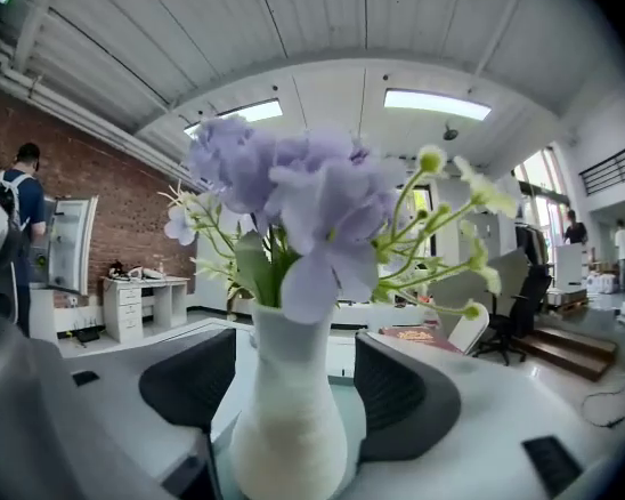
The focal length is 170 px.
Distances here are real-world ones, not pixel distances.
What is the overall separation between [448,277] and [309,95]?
2843 millimetres

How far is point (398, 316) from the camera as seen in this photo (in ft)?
8.271

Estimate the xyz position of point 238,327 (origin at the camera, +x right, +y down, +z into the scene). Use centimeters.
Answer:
(-27.0, 28.8, 57.2)

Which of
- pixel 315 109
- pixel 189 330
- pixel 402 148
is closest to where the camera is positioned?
pixel 189 330

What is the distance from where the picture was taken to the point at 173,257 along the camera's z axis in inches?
102.99

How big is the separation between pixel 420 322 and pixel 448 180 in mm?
2557

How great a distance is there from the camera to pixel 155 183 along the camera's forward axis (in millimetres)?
2122

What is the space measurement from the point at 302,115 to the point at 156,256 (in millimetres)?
3141

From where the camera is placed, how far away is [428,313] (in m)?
2.447

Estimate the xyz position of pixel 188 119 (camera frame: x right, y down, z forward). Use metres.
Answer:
(-1.635, -1.804, 1.663)

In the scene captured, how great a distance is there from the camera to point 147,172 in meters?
1.938

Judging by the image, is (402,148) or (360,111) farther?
(402,148)

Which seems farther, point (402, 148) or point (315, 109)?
point (402, 148)

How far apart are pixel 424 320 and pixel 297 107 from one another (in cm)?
355.3

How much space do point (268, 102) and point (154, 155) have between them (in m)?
1.959

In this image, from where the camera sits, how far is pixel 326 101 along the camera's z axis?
1.677 meters

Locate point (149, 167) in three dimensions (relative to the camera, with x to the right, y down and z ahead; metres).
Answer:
(-2.624, -1.389, 1.958)

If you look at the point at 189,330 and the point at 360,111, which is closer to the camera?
the point at 189,330

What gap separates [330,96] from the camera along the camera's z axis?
5.289 ft

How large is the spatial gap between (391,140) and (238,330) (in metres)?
3.058

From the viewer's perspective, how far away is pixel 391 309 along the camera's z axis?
2319mm

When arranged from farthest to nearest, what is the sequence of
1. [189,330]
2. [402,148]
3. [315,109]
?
[402,148], [315,109], [189,330]

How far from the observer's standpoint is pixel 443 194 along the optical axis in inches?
105.44
